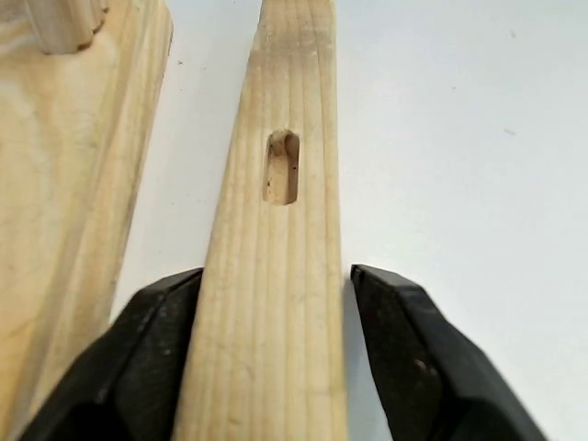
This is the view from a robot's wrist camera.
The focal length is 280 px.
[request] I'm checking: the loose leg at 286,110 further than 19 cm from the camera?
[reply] No.
